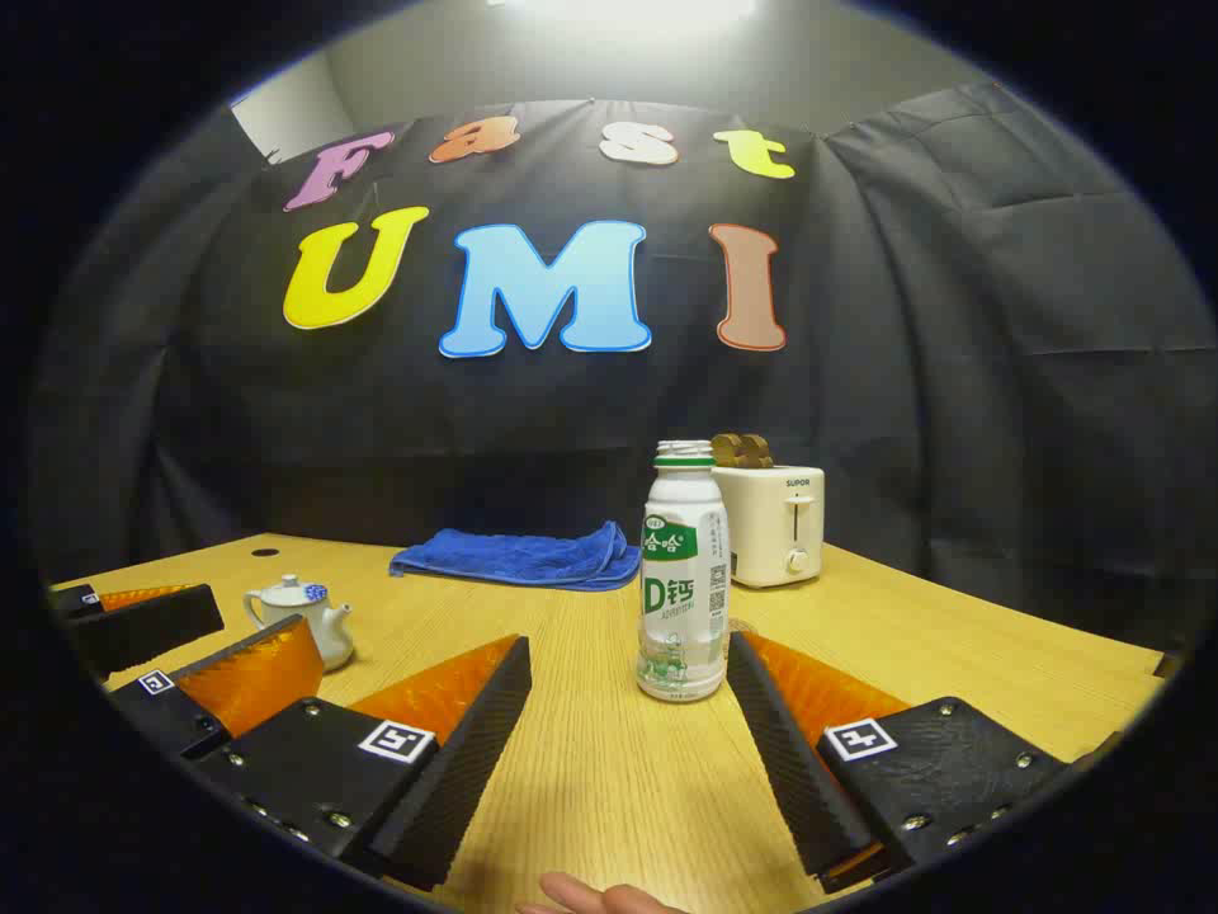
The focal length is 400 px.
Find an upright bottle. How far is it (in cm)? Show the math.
Location: (684, 584)
Endpoints: (640, 569), (730, 573)
Size in pixels = sqrt((730 - 640)**2 + (573 - 569)**2) = 90 px
Real size ~ 5.8 cm
Distance from the camera = focal length * real size / size in pixels = 400 * 5.8 / 90 = 25.8 cm
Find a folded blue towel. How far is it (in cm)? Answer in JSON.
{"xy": [519, 559], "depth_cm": 52.4}
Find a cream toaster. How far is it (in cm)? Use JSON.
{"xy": [777, 523], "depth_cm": 46.1}
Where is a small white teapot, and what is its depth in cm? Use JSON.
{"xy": [335, 640], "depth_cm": 23.5}
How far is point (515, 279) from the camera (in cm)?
61.7
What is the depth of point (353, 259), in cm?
58.7
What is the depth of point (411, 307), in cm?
59.8
